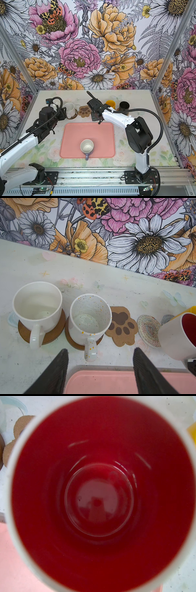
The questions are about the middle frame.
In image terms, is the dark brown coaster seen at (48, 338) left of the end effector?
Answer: Yes.
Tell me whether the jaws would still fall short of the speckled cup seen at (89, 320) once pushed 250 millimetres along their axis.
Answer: No.
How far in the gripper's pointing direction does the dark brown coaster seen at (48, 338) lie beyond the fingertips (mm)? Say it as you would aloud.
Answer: One hundred thirty millimetres.
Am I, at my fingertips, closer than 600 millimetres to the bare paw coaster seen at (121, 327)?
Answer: Yes.
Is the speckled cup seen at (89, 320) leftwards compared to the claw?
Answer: Yes.
